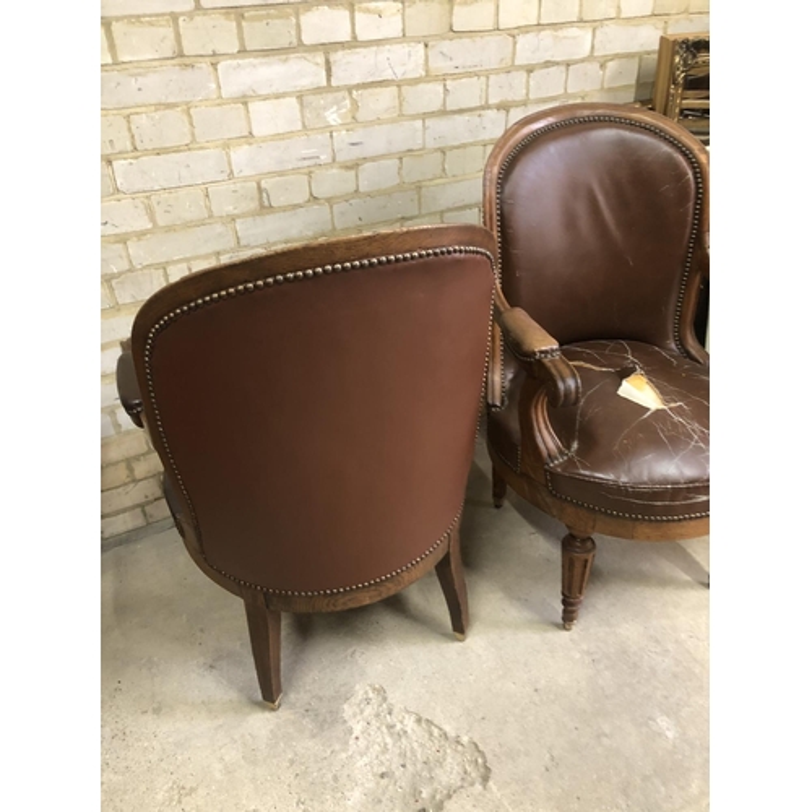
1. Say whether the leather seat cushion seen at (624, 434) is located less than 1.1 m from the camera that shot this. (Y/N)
N
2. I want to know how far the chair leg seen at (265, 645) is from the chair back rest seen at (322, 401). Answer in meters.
Roughly 0.60 m
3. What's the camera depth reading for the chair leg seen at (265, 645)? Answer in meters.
Roughly 1.92 m
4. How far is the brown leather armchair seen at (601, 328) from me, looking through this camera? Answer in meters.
Roughly 2.27 m
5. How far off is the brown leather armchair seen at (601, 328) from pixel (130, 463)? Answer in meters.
Roughly 1.10 m
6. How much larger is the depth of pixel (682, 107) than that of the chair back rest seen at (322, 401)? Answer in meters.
Roughly 0.86 m
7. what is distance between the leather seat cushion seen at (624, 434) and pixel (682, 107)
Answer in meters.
Roughly 0.93 m
